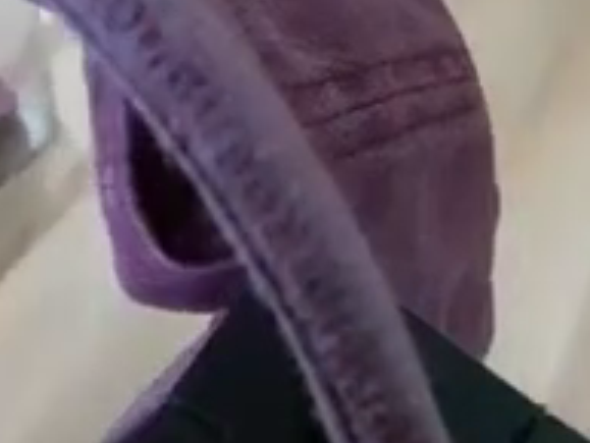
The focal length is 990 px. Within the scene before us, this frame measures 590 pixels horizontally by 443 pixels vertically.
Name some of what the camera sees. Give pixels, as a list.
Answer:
- hat (267,56)

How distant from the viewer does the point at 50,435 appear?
28.8 cm

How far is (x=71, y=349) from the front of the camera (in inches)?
12.22

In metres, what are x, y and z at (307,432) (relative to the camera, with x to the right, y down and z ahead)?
(0.001, 0.015, 0.073)

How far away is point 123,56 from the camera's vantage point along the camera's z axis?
0.210 ft

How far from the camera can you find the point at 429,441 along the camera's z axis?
0.071 meters

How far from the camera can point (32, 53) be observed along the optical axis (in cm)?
41.7

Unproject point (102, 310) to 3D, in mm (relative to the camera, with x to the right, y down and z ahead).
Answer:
(-63, 28, 321)

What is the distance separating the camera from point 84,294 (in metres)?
0.327

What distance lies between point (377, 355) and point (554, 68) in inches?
13.75

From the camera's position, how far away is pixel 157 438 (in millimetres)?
71

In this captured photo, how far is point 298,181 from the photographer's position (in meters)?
0.067
